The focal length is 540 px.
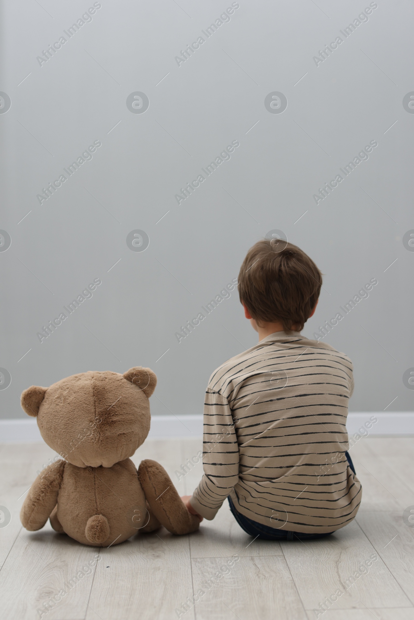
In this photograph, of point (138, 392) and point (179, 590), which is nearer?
point (179, 590)

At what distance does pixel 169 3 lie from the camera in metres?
2.13

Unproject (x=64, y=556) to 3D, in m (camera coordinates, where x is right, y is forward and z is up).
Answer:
(-0.30, 1.15, -0.52)

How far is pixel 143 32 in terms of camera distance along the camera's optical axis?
213 cm

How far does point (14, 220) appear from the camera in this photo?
215cm

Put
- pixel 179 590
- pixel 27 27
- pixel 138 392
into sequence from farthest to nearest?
pixel 27 27, pixel 138 392, pixel 179 590

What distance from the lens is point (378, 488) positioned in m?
1.58

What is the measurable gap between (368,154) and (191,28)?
866 mm

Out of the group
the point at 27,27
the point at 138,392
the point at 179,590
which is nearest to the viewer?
the point at 179,590

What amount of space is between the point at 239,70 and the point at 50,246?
1.02 m

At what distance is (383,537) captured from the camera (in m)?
1.24

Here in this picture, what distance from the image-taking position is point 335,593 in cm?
98

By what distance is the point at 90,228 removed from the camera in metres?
2.16

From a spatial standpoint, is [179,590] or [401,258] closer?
[179,590]

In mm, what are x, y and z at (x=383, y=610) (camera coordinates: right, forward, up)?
(302, 930, -515)

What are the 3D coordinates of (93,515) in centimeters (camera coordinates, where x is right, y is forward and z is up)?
(-24, 115, -43)

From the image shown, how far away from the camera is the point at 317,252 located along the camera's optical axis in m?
2.22

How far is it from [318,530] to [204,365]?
1.11 m

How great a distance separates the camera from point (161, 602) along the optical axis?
96 centimetres

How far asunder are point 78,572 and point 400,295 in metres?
1.70

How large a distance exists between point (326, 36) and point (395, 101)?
38 centimetres

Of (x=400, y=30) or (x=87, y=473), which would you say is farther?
(x=400, y=30)

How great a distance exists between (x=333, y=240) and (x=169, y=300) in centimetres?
71
